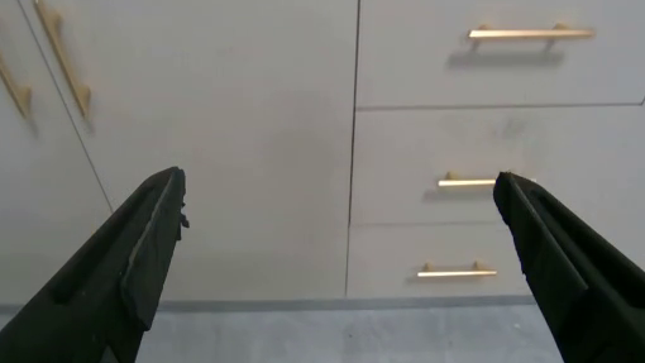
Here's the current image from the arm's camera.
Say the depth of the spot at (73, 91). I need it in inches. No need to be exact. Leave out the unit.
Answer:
20
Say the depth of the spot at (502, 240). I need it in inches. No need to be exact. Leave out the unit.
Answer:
28
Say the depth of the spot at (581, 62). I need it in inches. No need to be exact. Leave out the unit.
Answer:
20
